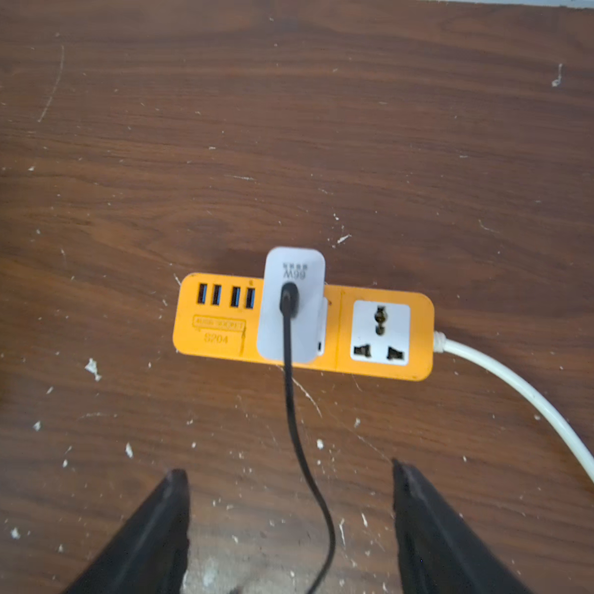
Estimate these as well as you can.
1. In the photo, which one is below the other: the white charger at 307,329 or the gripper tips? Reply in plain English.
In the photo, the gripper tips are below the white charger at 307,329.
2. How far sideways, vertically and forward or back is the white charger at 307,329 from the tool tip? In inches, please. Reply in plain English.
0.4 in to the right, 0.3 in up and 2.7 in forward to get there.
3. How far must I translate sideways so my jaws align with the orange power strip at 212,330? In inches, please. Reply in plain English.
Approximately 1.8 in to the left.
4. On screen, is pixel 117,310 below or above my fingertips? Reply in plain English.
Pixel 117,310 appears above the fingertips in the frame.
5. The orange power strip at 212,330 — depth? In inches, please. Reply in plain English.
Close to 8.2 in.
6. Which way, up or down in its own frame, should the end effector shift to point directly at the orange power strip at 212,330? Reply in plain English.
For pointing at the orange power strip at 212,330, the required vertical shift in the end effector's frame is down.
